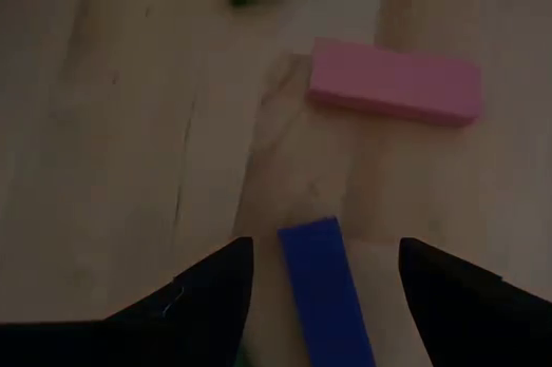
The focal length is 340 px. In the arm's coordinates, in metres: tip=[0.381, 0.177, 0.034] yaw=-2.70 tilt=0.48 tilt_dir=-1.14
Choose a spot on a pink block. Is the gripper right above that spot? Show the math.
Pink block: at (394, 78)
Where the gripper would land: (322, 246)
Error right in the picture ≈ 0.032 m
Error up in the picture ≈ 0.071 m
Picture right, in the arm's axes = (cos(yaw), sin(yaw)) = (cos(-2.70), sin(-2.70)) = (-0.904, -0.427)
Picture up, in the arm's axes = (-sin(yaw), cos(yaw)) = (0.427, -0.904)
Move = error right · picture right + error up · picture up = 0.032 · (-0.904, -0.427) + 0.071 · (0.427, -0.904) = (0.001, -0.078) m
Goal = tip + move = (0.381, 0.177) + (0.001, -0.078) = (0.382, 0.099) m
Length of the move = √(0.001² + (-0.078)²) = 0.078 m
Lined up (within 0.02 m)? 0.078 ≥ 0.02, so no
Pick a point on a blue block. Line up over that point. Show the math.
Blue block: at (323, 290)
Where the gripper would land: (322, 246)
Error right in the picture ≈ -0.001 m
Error up in the picture ≈ -0.017 m
Picture right, in the arm's axes = (cos(yaw), sin(yaw)) = (cos(-2.70), sin(-2.70)) = (-0.904, -0.427)
Picture up, in the arm's axes = (-sin(yaw), cos(yaw)) = (0.427, -0.904)
Move = error right · picture right + error up · picture up = -0.001 · (-0.904, -0.427) + (-0.017) · (0.427, -0.904) = (-0.006, 0.016) m
Goal = tip + move = (0.381, 0.177) + (-0.006, 0.016) = (0.375, 0.193) m
Length of the move = √((-0.006)² + 0.016²) = 0.017 m
Already lined up (within 0.02 m)? 0.017 < 0.02, so yes
